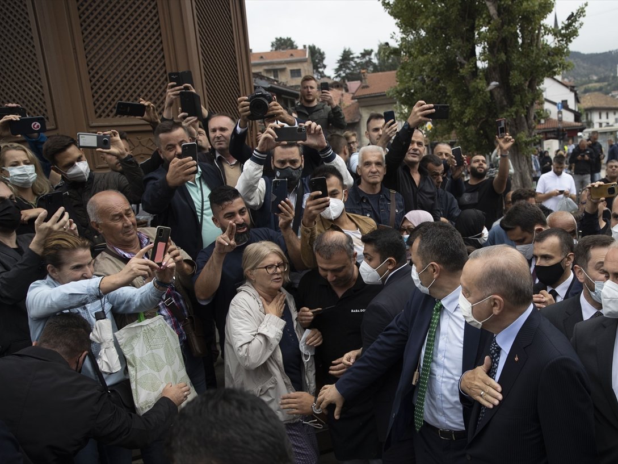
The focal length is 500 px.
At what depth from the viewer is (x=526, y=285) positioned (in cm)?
236

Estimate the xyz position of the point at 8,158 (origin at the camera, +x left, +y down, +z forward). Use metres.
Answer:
(2.54, -0.62, 4.17)

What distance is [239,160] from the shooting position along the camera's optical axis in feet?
16.7

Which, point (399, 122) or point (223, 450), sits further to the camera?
point (399, 122)

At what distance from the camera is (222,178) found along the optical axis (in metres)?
4.88

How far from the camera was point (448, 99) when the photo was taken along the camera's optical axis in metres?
18.0

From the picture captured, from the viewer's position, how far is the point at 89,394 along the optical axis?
252 cm

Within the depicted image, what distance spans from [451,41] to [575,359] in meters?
17.0

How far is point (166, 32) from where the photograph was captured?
22.3 feet

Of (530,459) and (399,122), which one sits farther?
(399,122)

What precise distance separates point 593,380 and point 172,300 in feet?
8.72

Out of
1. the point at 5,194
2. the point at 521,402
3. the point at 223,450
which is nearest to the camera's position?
the point at 223,450

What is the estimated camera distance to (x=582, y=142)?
1524cm

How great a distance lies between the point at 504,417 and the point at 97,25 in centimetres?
690

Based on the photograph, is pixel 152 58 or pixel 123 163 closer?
pixel 123 163

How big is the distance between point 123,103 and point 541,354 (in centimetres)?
429

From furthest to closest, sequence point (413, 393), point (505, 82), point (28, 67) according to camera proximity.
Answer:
point (505, 82), point (28, 67), point (413, 393)

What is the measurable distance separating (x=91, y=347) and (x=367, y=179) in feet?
9.72

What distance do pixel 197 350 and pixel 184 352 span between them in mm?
111

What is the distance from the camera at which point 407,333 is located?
3082mm

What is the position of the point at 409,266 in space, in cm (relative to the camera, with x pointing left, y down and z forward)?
(-73, 25, 363)

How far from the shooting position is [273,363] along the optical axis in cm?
349

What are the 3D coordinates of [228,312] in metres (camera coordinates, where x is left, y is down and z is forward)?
(0.58, 0.58, 3.56)
